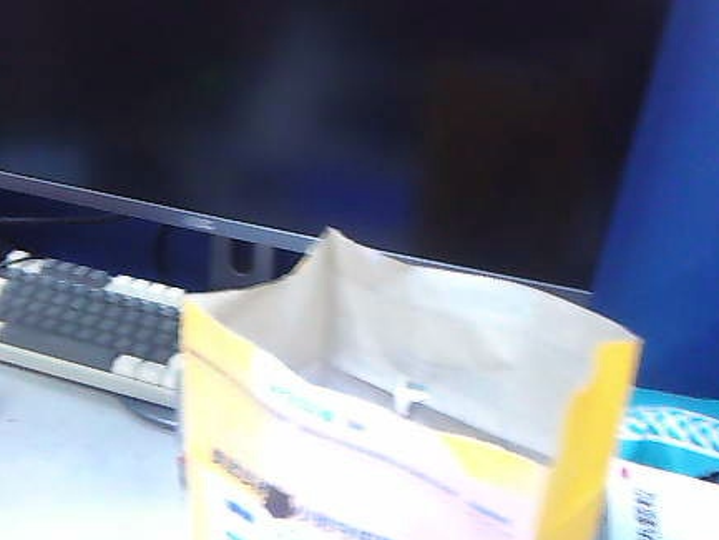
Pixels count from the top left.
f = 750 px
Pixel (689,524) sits 44.9 centimeters from the camera.
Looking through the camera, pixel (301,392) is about 25.3 centimeters away.
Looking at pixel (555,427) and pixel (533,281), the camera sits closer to pixel (555,427).
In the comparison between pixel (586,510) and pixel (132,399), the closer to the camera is pixel (586,510).
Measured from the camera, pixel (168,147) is 58.9 centimeters away.
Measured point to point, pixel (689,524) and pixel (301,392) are 30.8 centimeters apart.
